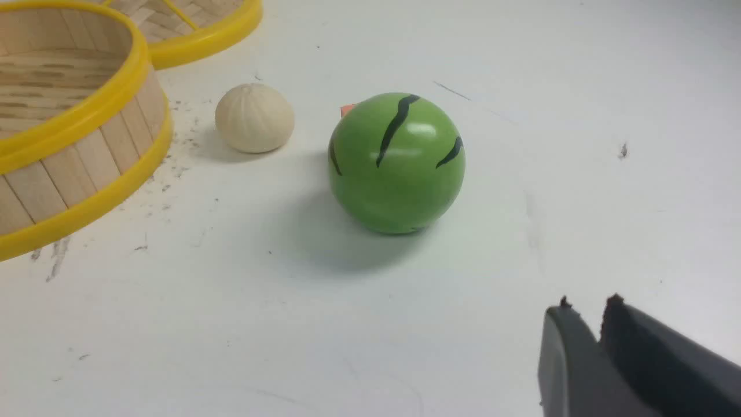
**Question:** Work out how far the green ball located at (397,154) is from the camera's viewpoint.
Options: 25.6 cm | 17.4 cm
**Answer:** 25.6 cm

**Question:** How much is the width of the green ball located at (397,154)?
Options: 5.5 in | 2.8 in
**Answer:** 2.8 in

